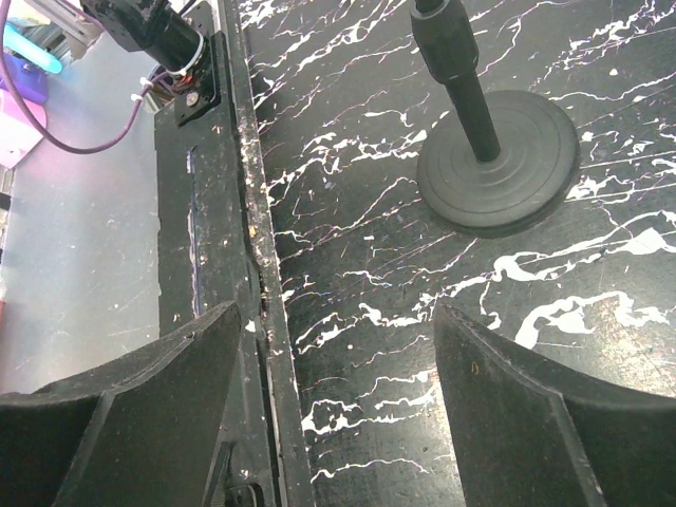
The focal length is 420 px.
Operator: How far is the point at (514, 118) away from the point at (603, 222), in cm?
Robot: 9.8
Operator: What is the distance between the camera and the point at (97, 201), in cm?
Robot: 56.9
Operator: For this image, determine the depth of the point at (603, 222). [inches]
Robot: 9.9
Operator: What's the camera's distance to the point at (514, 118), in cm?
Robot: 29.8
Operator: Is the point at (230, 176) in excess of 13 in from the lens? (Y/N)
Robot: Y.
